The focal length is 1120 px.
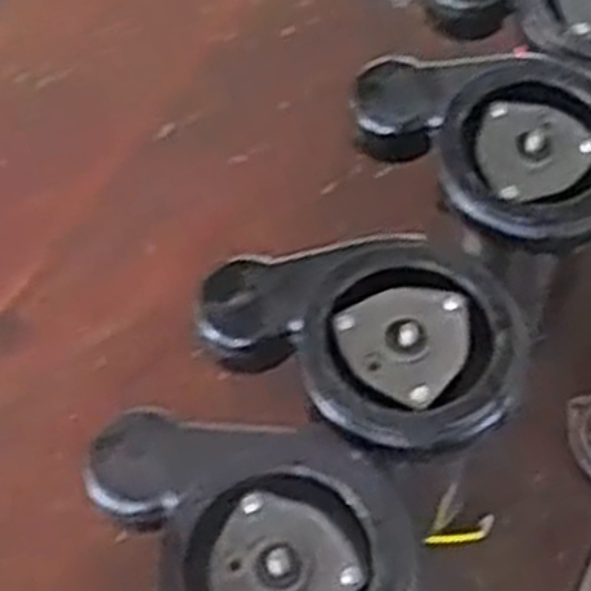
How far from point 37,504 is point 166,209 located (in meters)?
0.24

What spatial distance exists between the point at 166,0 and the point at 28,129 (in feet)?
0.53

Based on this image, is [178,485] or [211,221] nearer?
[178,485]

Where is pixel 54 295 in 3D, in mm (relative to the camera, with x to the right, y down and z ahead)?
(-170, 0, 814)

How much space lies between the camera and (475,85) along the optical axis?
647 millimetres

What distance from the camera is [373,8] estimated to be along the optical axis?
922 millimetres

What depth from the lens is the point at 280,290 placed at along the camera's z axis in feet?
1.92

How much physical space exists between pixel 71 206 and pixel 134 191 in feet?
0.15

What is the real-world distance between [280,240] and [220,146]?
95 millimetres

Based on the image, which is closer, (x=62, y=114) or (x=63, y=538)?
(x=63, y=538)

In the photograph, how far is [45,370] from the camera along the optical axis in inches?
30.81

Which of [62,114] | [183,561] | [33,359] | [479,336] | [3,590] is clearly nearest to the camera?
[183,561]

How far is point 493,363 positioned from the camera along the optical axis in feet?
1.83

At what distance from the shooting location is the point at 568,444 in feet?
2.37

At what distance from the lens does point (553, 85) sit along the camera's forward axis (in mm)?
640

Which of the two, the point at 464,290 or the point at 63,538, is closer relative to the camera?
the point at 464,290

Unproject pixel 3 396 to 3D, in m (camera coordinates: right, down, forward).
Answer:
(-0.195, 0.068, 0.776)

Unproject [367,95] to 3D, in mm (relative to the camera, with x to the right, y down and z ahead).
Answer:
(42, -116, 652)

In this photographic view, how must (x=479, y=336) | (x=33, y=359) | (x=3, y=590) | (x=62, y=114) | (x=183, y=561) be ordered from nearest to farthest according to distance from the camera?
(x=183, y=561) → (x=479, y=336) → (x=3, y=590) → (x=33, y=359) → (x=62, y=114)

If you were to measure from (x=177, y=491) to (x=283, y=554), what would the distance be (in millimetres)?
61

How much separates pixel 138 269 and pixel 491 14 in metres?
0.31

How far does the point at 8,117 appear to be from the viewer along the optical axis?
0.89 meters

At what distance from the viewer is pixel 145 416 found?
55.9 centimetres
